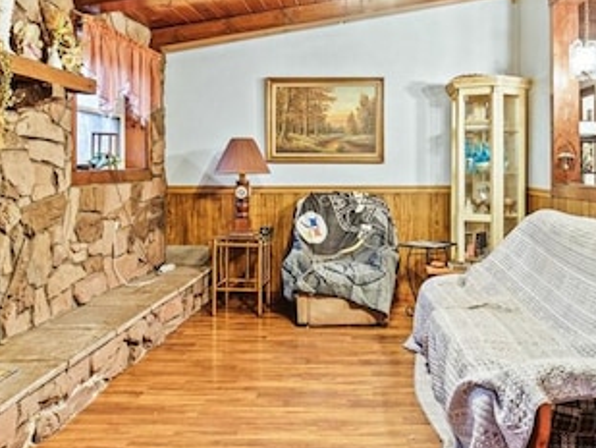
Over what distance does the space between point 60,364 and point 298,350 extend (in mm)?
1612

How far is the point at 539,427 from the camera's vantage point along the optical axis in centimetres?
202

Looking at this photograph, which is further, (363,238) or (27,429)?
(363,238)

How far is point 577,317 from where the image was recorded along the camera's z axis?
261 cm

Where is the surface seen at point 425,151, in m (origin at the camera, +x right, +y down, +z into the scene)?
(1.16, -0.66, 5.46)

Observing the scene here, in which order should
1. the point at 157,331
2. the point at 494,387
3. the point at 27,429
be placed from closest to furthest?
the point at 494,387 → the point at 27,429 → the point at 157,331

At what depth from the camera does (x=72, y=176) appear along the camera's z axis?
4.12 meters

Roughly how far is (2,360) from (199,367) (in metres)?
1.14

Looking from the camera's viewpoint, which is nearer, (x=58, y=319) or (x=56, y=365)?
(x=56, y=365)

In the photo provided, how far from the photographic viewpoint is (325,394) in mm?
3399

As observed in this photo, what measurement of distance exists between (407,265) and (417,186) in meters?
0.72

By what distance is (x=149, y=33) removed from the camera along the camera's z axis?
531cm

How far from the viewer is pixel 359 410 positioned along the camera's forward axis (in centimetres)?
317

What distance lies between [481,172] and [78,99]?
10.2ft

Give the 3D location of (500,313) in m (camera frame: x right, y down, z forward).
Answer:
(1.00, 0.44, 2.99)

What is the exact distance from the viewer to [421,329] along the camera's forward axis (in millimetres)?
3625

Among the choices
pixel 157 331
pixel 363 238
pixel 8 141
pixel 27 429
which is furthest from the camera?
pixel 363 238

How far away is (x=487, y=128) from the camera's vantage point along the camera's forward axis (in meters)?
4.88

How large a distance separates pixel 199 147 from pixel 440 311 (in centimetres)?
333

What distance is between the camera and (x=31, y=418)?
2839 mm

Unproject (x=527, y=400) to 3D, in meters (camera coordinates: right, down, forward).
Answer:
(0.74, 0.56, 1.96)

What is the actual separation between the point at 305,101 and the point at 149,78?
1.34 metres

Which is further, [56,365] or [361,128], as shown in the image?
[361,128]
